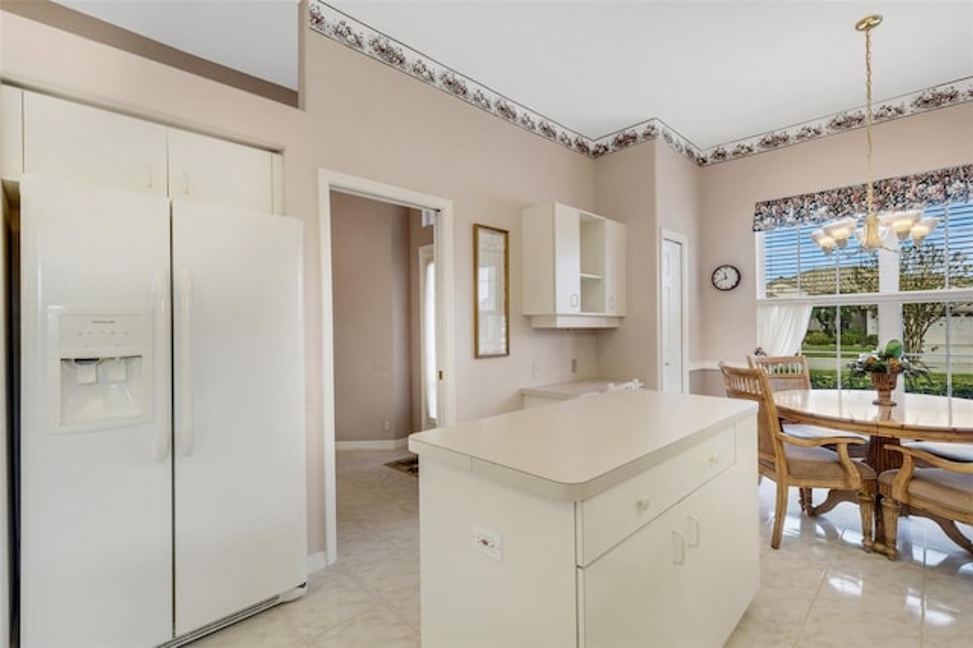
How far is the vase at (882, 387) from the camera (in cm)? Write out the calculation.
Opposite edges: (884, 372), (884, 406)
Real size ≈ 20.2 cm
Size in the image = 406 − 372 = 34 px
Focal length ≈ 460 px
Depth = focal length × real size / size in the image = 460 × 20.2 / 34 = 273.3 cm
